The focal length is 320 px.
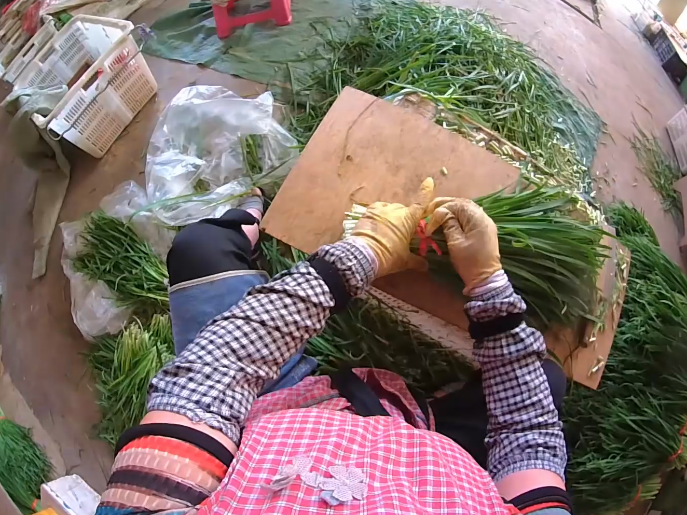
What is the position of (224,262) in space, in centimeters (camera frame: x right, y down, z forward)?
(-16.9, 0.7, 43.0)

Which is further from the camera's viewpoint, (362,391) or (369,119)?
(369,119)

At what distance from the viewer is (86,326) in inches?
30.80

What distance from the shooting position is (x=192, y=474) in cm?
15.8

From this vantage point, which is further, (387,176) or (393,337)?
(393,337)

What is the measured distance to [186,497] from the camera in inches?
5.52

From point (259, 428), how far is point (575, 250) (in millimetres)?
541

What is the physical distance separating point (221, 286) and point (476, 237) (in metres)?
0.341

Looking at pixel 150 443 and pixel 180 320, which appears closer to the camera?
pixel 150 443

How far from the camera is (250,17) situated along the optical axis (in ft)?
3.595

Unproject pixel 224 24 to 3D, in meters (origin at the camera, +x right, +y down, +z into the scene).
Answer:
(-0.533, -1.044, 1.073)

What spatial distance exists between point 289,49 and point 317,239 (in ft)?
3.400

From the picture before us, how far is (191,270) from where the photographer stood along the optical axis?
418 mm

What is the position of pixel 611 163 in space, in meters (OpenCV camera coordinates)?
(1.347, -0.456, 1.116)

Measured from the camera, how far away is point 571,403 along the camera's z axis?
698mm

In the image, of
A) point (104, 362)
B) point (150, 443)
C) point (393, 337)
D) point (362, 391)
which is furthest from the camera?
point (104, 362)

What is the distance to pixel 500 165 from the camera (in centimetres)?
56.7

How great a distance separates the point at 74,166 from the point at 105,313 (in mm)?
735

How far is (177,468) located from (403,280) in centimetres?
41.9

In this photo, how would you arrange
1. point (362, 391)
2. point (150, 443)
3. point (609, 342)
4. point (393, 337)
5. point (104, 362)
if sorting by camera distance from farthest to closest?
point (104, 362), point (393, 337), point (609, 342), point (362, 391), point (150, 443)

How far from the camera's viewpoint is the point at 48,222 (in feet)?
2.891

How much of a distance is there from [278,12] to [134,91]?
0.721 metres

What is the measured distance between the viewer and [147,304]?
833 mm
